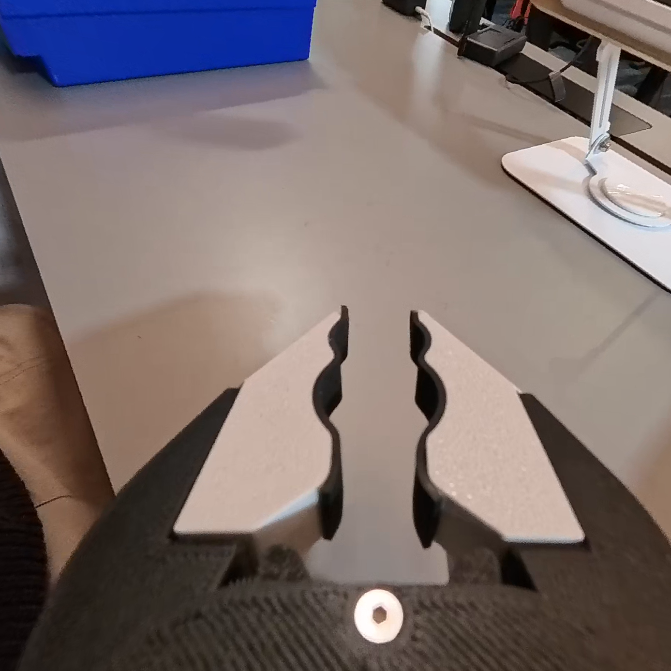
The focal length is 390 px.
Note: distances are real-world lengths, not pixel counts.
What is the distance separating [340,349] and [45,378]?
0.268m

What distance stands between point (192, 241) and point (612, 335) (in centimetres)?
29.0

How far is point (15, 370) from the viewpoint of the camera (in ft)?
0.986

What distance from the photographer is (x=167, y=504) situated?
7.0 centimetres

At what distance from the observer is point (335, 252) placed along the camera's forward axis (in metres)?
0.277

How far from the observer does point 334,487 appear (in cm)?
7.1

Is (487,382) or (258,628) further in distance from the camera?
(487,382)

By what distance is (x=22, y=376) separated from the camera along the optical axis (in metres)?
0.298

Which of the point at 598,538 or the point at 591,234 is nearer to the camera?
the point at 598,538

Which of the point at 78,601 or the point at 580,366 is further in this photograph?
the point at 580,366

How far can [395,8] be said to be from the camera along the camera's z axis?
666 millimetres

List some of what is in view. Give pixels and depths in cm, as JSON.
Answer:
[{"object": "grey table", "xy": [369, 194], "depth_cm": 32.5}]

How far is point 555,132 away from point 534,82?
0.155 meters

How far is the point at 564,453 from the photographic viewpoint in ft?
0.235

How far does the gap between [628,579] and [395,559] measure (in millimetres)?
123

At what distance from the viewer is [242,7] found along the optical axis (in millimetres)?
404

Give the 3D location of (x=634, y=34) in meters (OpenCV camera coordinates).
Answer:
(0.196, -0.196, 0.238)

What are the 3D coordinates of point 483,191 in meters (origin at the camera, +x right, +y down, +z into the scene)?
(0.136, -0.130, 0.344)
